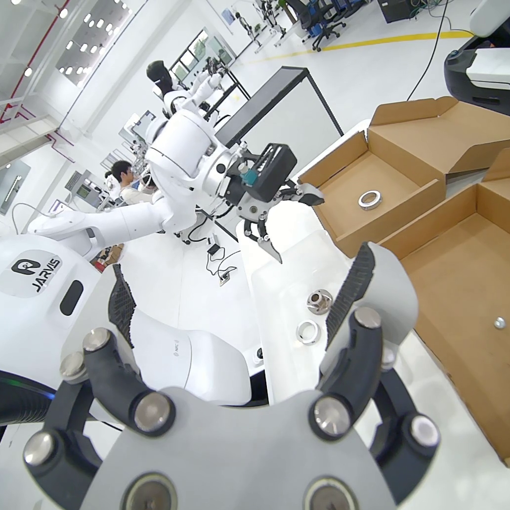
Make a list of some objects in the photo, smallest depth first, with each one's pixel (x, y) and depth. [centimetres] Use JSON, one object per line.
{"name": "silver metal bolt", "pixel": [367, 317], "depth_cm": 7.4}
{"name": "silver metal ring", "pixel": [312, 339], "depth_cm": 46.6}
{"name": "metal flange nut", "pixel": [319, 302], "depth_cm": 48.3}
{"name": "silver metal ring", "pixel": [377, 200], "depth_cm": 53.8}

